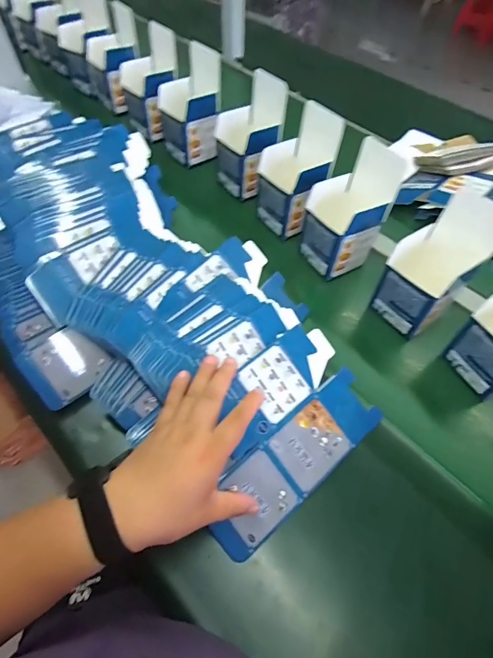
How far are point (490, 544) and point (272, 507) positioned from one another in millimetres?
239

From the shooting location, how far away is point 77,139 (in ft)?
2.024

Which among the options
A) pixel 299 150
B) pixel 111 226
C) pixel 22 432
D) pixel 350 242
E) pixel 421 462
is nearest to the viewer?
pixel 421 462

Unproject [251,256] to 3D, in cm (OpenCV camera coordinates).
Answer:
(0.7, -10.4, 52.3)

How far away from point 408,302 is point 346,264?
0.425 feet

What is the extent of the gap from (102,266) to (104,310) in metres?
0.071

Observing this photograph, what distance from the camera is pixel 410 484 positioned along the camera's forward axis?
43.1 centimetres

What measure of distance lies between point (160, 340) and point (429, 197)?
572 millimetres

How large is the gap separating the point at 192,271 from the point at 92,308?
13.2 cm

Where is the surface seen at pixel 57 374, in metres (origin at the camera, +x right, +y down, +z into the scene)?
(-0.227, 0.055, 0.438)

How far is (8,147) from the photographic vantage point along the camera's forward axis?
23.60 inches

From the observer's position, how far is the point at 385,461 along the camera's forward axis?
1.459 feet

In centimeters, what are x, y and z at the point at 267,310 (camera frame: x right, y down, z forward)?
(2.6, -2.4, 45.4)

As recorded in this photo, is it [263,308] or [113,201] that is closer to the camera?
[263,308]

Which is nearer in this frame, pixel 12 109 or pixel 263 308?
pixel 263 308

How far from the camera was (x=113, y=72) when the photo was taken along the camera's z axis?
2.585 ft

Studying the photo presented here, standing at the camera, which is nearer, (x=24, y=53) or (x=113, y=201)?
(x=113, y=201)

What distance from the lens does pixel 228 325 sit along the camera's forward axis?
43.4 centimetres

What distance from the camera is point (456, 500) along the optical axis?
41.8 cm

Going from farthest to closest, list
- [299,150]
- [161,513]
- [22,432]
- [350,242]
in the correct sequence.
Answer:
[22,432] → [299,150] → [350,242] → [161,513]

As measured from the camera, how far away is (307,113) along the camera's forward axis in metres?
0.584

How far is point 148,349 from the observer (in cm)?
41.3

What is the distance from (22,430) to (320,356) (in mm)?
911
